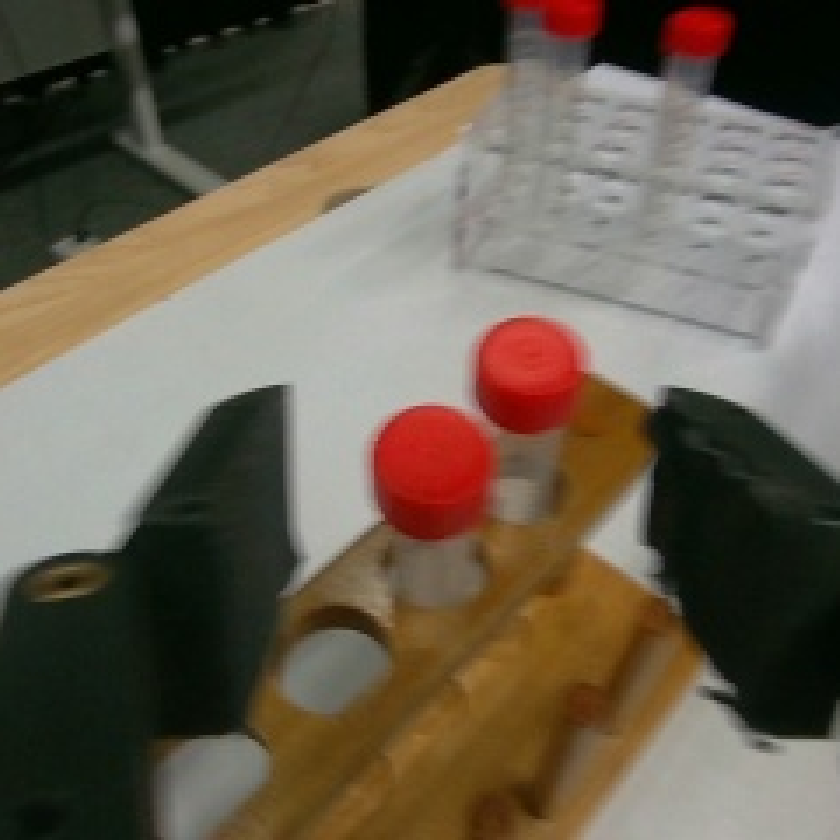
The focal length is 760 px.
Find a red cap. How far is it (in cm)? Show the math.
Pixel: (432, 453)
Edges: (434, 407), (434, 537)
Size in pixels = 537 - 407 = 130 px
Physical size ~ 2.1 cm
Depth = focal length * physical size / size in pixels = 760 * 2.1 / 130 = 12.3 cm
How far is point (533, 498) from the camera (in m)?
0.163
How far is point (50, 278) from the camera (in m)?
0.415
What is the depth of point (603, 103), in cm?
36.5
